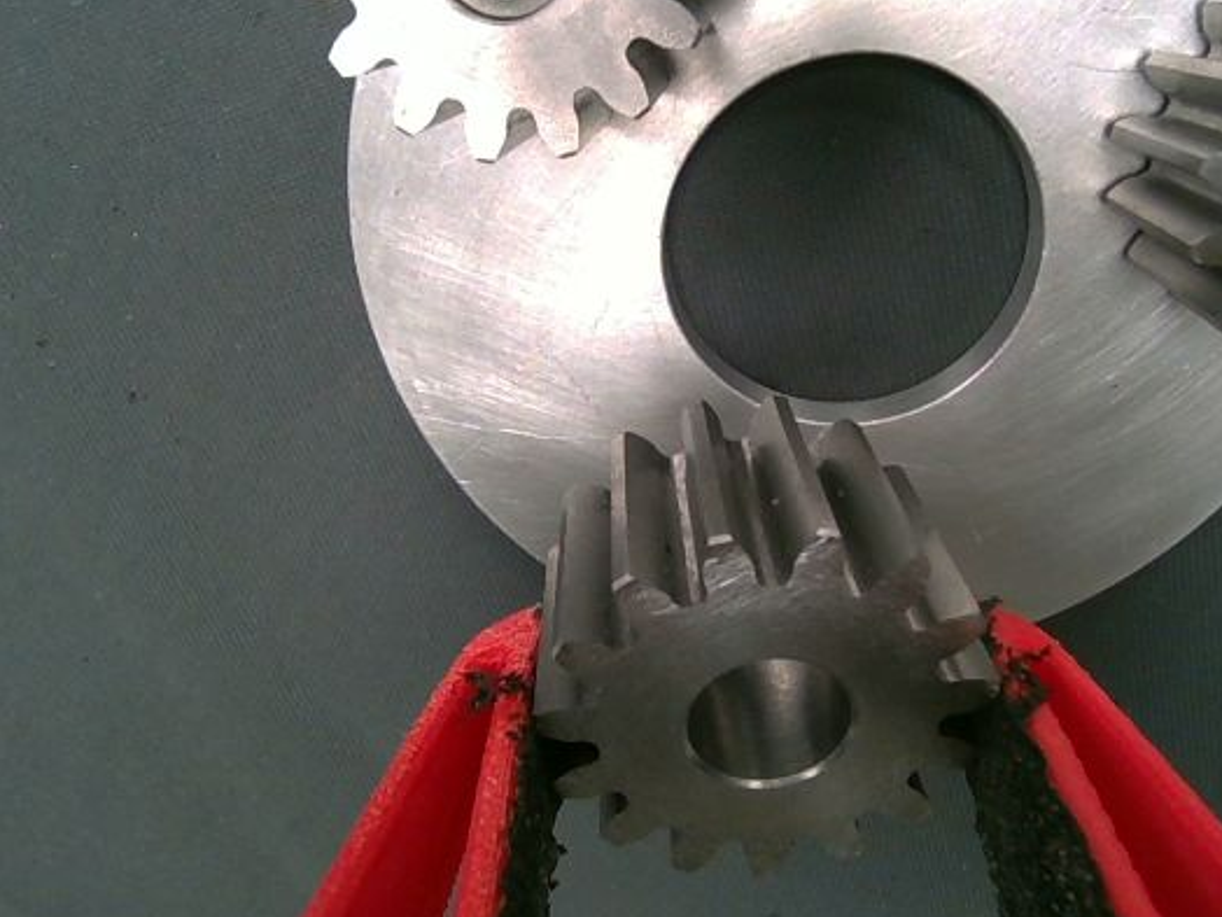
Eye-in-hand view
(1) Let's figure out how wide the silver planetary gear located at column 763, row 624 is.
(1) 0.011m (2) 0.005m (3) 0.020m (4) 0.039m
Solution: (4) 0.039m
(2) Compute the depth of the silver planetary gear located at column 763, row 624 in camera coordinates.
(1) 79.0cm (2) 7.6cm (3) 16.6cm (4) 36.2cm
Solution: (2) 7.6cm
